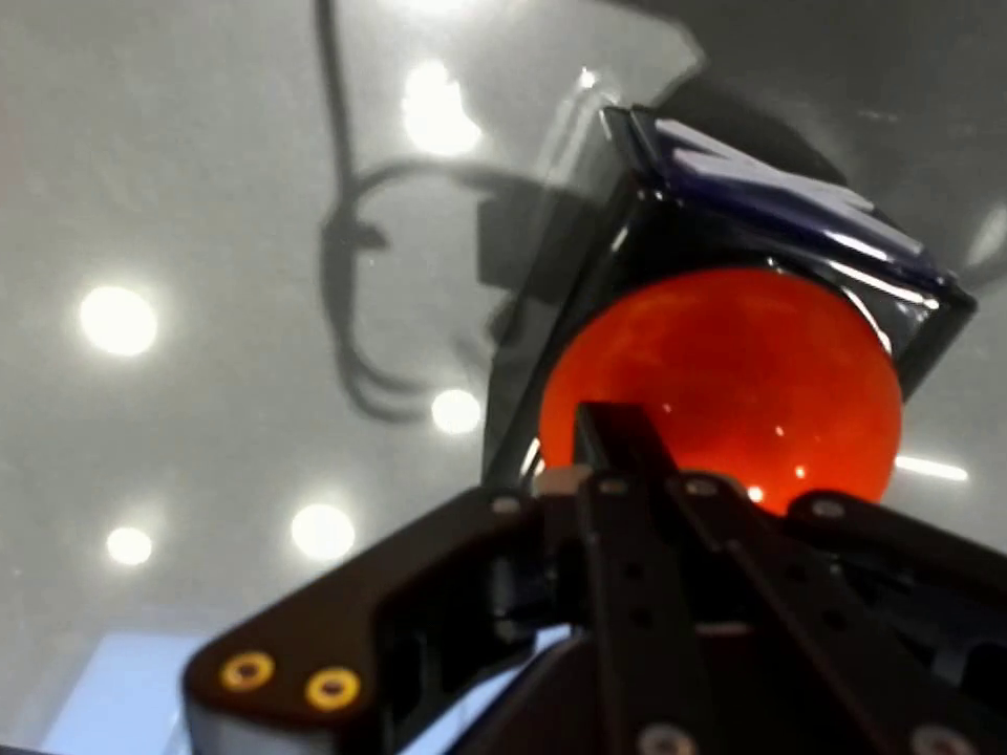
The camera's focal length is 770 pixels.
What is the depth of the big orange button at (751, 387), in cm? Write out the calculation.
Real span ≈ 7.7 cm
Opposite edges: (565, 350), (901, 417)
Span in the image = √((901 - 565)² + (417 - 350)²) = 343 px
Distance = focal length × real span / span in the image = 770 × 7.7 / 343 = 17.3 cm
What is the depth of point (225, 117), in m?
0.25
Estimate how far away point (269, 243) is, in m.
0.28
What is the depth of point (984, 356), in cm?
27.9
